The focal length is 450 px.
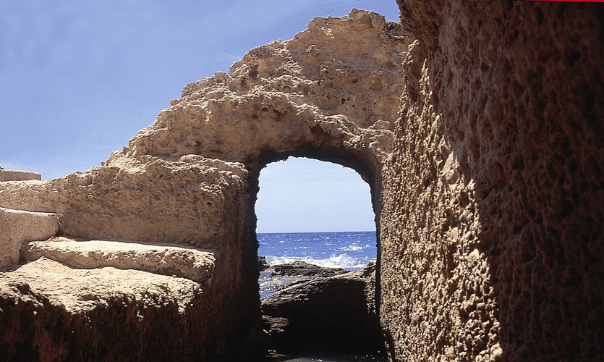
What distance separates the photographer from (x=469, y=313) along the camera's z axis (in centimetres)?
217

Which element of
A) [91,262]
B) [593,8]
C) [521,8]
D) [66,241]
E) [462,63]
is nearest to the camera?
[593,8]

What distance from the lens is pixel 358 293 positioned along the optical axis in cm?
909

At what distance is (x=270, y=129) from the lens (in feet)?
24.3

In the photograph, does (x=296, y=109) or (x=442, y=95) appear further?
(x=296, y=109)

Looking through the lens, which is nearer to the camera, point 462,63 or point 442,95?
point 462,63

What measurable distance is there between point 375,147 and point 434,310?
411 cm

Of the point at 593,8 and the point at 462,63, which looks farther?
the point at 462,63

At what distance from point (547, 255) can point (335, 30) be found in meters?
7.36

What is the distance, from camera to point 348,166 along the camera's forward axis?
8.74 m

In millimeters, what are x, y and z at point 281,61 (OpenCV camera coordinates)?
(-373, -2113, 8070)

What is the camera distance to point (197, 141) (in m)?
7.18

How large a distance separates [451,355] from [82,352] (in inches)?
79.3

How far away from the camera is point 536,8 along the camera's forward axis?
4.89 feet

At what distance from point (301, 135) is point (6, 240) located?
4461 mm

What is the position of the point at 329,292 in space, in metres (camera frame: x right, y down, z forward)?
(0.56, 2.27, 9.30)

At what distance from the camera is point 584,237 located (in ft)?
4.46

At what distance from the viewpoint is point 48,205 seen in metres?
5.58

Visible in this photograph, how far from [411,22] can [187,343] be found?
10.4ft

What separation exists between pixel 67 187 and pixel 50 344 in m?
3.83

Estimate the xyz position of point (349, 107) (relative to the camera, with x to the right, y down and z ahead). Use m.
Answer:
(0.78, -1.23, 7.59)

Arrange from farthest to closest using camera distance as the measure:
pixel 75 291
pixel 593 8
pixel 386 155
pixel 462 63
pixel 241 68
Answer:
pixel 241 68
pixel 386 155
pixel 75 291
pixel 462 63
pixel 593 8

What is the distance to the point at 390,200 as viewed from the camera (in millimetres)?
5102
